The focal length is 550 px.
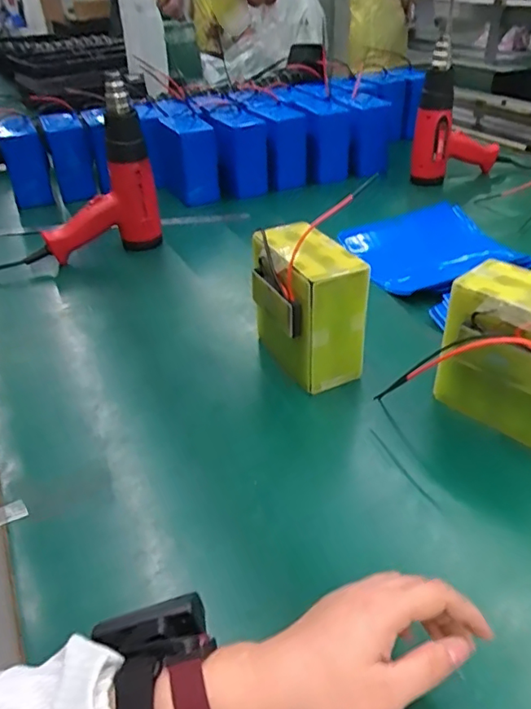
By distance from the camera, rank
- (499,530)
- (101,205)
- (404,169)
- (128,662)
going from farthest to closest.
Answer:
(404,169) → (101,205) → (499,530) → (128,662)

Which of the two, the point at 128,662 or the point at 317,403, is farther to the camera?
the point at 317,403

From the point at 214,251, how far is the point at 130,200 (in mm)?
169

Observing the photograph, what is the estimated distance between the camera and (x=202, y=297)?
819 millimetres

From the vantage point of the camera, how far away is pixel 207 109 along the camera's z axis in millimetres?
1073

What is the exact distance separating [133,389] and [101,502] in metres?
0.15

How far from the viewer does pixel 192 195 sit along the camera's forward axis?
1086 millimetres

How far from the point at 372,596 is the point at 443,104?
1.04 meters

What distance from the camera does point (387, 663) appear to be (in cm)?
29.9

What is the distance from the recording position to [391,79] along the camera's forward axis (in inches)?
50.97

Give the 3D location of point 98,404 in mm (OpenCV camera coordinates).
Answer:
(-186, 56, 617)

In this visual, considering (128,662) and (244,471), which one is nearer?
(128,662)

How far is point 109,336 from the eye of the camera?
27.36 inches

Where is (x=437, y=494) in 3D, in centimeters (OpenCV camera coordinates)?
(16.2, 13.2, 52.2)

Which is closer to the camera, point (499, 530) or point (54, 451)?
point (499, 530)

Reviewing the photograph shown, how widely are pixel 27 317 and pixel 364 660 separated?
26.53 inches

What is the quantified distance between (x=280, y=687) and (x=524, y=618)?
21.9 centimetres

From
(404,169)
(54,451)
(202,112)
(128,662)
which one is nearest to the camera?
(128,662)

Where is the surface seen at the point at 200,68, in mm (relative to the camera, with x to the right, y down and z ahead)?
(-214, -946, 1835)

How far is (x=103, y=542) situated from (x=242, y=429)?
184 millimetres

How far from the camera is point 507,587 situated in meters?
0.43

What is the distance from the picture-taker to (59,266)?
0.86 meters

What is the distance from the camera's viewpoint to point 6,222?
1000 mm
